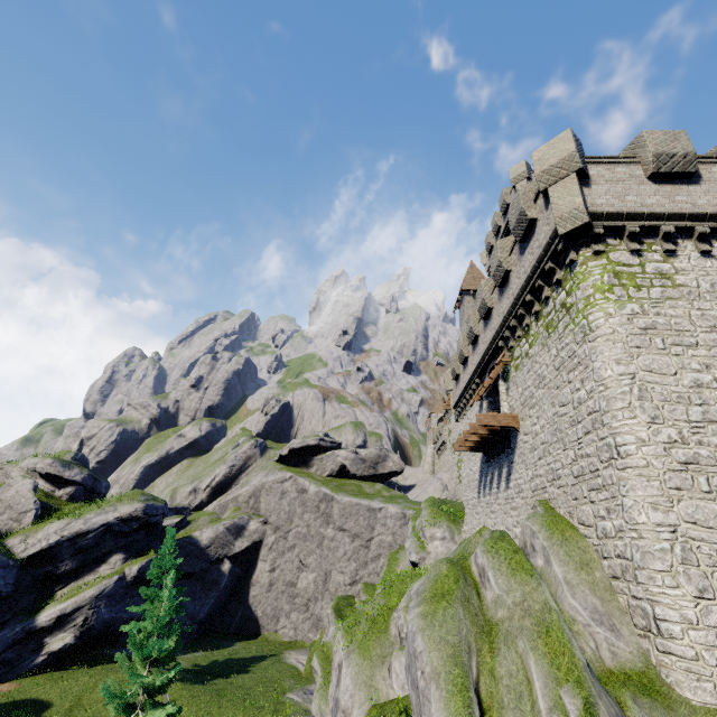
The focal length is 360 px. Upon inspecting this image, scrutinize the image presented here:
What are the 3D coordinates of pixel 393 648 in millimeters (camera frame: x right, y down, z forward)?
(1755, 14402, 17828)

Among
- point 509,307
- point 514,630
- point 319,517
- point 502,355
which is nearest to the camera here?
point 514,630

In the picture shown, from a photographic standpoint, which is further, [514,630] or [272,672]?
[272,672]

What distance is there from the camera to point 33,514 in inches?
1276

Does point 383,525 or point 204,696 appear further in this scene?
point 383,525

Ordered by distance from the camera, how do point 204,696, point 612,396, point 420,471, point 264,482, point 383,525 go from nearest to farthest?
point 612,396
point 204,696
point 383,525
point 264,482
point 420,471

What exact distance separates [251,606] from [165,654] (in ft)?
91.4

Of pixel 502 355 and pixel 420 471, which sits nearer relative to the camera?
pixel 502 355

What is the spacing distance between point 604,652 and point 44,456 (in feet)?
173

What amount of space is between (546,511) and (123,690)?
2192 centimetres

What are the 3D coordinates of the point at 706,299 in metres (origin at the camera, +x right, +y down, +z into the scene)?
(9.90, -1.67, 10.20)

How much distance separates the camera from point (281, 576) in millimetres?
42781

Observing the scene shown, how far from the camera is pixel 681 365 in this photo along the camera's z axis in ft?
30.9

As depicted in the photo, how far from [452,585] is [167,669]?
34.5 metres

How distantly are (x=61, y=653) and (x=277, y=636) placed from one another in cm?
2000

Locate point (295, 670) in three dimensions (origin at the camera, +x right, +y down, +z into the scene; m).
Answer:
(-5.69, 28.04, 32.22)

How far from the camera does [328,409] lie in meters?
78.5

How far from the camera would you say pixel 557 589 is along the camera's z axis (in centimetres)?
942

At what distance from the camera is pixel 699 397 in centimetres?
902

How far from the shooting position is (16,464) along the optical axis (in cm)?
3975

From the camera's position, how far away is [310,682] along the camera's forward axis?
30125 millimetres

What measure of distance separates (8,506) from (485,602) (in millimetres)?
42702

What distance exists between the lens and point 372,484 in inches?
1960
